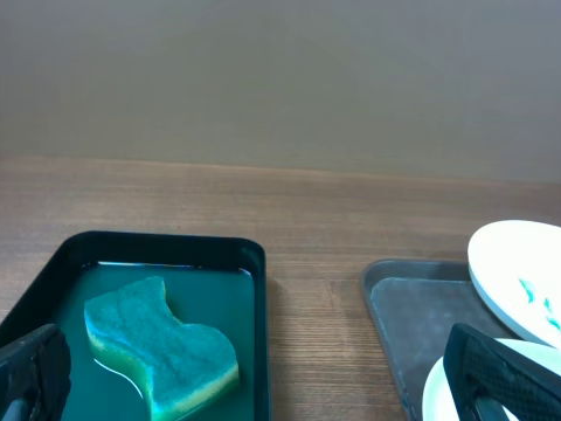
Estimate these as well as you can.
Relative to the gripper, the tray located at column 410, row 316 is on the right.
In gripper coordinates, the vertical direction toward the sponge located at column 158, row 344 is down.
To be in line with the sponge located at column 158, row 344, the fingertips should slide 6.9cm left.
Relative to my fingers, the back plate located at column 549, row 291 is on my right.
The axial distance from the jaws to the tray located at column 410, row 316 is 20.0cm.
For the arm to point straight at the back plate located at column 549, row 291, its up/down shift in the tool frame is 16.3cm down.
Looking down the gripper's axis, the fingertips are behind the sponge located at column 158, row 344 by 12.7cm.
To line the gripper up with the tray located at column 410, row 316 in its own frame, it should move 14.1cm right and 16.7cm down.
